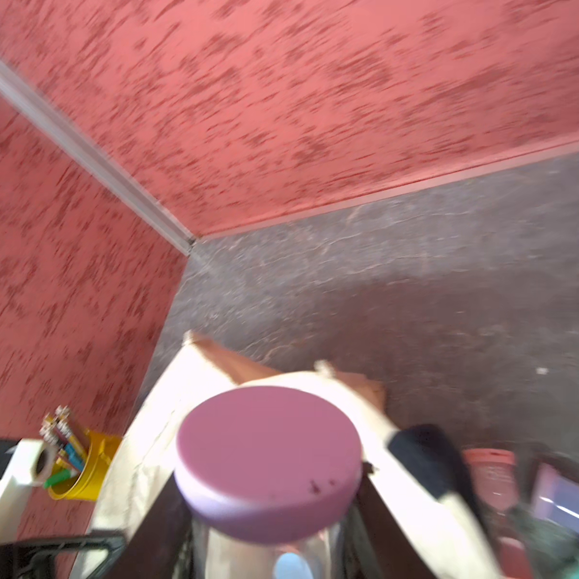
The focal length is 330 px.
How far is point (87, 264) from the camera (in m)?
0.688
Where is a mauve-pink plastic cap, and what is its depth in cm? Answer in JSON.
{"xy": [269, 447], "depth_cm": 7.3}
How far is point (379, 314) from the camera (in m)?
0.473
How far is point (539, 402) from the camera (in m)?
0.330
